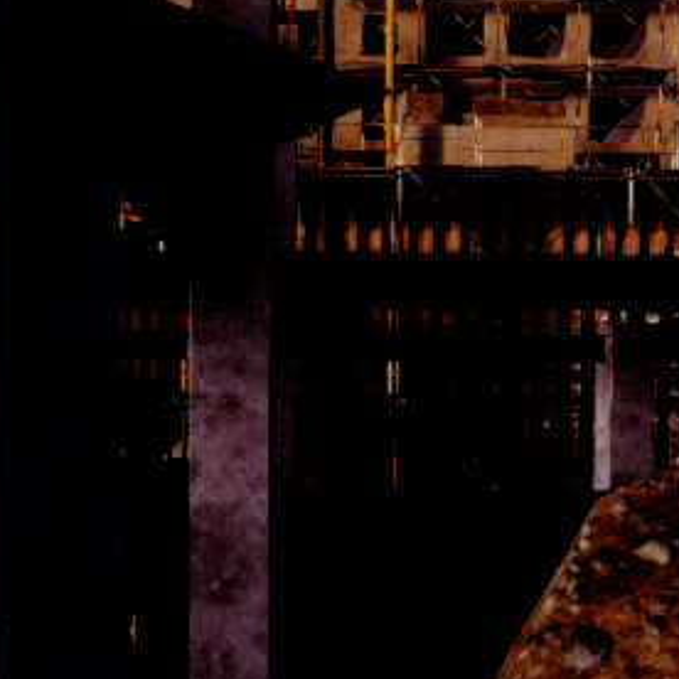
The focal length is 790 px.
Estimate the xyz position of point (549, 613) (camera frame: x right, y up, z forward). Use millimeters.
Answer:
(754, -996, 2719)

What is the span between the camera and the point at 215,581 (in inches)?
227

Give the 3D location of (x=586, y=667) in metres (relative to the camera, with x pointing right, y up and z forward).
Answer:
(0.81, -1.08, 2.45)

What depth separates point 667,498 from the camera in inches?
117

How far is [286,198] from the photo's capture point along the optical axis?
11.3 meters

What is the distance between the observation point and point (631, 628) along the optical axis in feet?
8.20

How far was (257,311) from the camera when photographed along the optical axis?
6026 millimetres

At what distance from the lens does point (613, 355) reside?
1109 centimetres

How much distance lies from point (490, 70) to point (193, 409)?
3676 centimetres

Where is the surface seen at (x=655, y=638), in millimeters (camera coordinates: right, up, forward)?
(1014, -969, 2426)

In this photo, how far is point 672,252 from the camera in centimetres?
1599

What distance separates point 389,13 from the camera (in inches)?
1533

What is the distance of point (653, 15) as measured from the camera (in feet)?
137
